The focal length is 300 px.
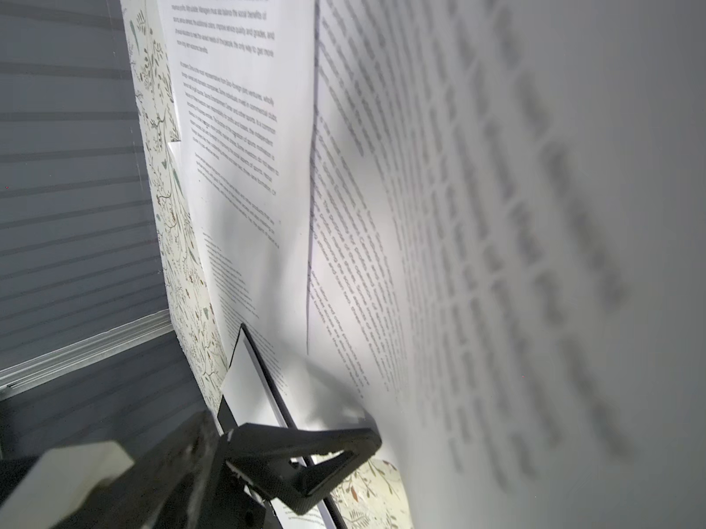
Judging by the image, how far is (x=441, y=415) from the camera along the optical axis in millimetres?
122

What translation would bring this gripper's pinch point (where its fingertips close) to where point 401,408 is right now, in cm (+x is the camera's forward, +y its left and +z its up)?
(4.6, -2.0, -1.6)

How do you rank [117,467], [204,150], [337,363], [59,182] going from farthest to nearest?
[59,182], [204,150], [337,363], [117,467]

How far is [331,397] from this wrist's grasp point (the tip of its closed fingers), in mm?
110

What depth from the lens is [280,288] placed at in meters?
0.210

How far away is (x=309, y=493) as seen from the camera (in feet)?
0.588

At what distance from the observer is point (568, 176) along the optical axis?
0.215 ft

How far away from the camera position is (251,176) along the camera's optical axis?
0.192m

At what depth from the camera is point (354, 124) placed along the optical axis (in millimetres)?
111

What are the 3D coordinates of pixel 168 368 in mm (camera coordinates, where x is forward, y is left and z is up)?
(839, 503, -265)

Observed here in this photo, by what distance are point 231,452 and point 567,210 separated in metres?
0.185

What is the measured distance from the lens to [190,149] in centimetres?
27.1

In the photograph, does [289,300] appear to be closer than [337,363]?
No

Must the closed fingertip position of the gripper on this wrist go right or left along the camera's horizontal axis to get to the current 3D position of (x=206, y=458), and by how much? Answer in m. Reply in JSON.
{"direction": "left", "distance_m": 0.046}

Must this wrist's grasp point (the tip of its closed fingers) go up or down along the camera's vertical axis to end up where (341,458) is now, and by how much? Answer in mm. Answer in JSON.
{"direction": "down", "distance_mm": 56}

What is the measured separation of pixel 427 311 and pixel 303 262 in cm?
8.6

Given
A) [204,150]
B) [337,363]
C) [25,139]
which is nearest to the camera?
[337,363]

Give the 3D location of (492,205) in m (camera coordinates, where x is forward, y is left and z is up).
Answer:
(0.081, -0.039, 0.015)

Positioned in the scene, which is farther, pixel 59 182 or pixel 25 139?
pixel 59 182

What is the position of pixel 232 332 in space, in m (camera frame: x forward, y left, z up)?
(0.353, 0.139, -0.073)

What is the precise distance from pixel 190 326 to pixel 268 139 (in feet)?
1.744

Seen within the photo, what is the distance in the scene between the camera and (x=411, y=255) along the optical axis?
0.109 metres

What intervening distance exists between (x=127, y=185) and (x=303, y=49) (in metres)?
0.541

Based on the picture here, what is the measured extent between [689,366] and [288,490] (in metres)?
0.189

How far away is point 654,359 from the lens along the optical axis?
0.063m

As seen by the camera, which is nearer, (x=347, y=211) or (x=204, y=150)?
(x=347, y=211)

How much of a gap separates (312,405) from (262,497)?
61mm
